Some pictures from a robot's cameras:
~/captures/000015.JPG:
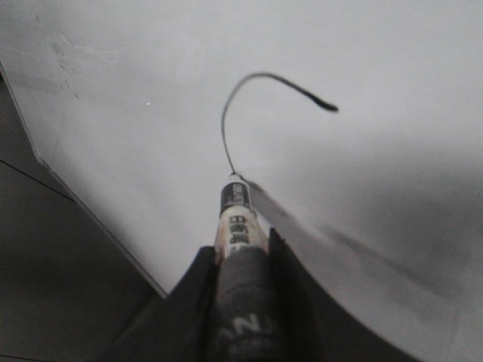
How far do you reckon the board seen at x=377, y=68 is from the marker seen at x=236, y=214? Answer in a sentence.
It's about 68 mm.
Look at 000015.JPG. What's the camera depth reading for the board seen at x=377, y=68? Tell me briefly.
Close to 120 mm.
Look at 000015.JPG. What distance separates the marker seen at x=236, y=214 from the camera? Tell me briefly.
136 mm.
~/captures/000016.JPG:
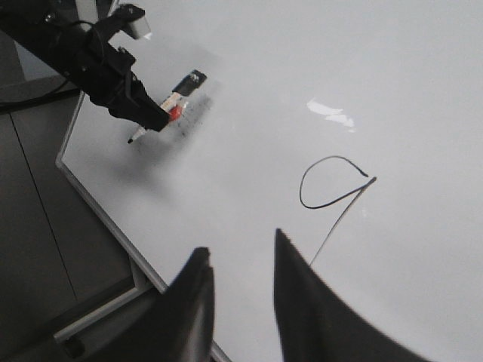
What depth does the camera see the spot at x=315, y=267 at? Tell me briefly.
424 mm, roughly.
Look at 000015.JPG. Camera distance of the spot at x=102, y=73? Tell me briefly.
Depth: 284 mm.
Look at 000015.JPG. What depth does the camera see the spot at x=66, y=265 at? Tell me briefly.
Estimated at 976 mm.
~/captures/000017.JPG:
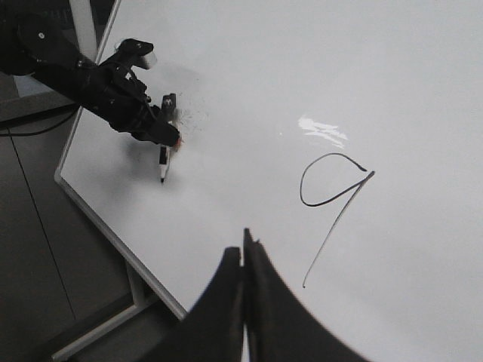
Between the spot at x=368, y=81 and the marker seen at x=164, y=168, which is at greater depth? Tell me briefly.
The marker seen at x=164, y=168, I'd say.
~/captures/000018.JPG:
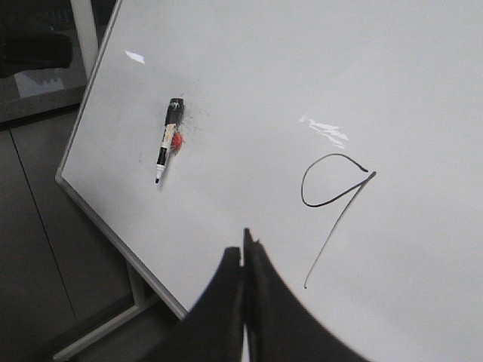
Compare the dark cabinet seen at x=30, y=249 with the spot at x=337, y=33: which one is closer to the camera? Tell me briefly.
The spot at x=337, y=33, it seems.
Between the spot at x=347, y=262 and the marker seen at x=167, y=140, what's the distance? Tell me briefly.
Straight line: 331 mm.
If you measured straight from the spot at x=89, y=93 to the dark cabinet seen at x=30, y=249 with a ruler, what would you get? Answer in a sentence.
They're about 469 mm apart.
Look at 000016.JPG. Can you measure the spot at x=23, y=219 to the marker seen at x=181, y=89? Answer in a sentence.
They're about 668 mm apart.
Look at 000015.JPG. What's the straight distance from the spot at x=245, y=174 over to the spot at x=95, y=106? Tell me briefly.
approx 186 mm
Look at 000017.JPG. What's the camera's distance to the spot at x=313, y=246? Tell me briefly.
Estimated at 436 mm.
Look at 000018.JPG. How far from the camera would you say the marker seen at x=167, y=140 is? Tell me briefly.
Approximately 592 mm.
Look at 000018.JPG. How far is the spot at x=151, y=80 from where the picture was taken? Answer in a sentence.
Its depth is about 673 mm.
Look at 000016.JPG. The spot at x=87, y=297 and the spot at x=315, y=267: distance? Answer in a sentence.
My estimate is 1055 mm.
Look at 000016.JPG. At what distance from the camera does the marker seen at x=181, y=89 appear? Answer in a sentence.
That's 540 mm.
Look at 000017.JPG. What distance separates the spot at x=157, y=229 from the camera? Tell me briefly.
Close to 615 mm.
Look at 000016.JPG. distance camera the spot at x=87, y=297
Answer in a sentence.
Its depth is about 1242 mm.
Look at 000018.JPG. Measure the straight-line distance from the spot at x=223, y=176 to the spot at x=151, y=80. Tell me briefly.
255 mm or so.
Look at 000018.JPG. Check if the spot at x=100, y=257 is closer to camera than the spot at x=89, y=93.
No.
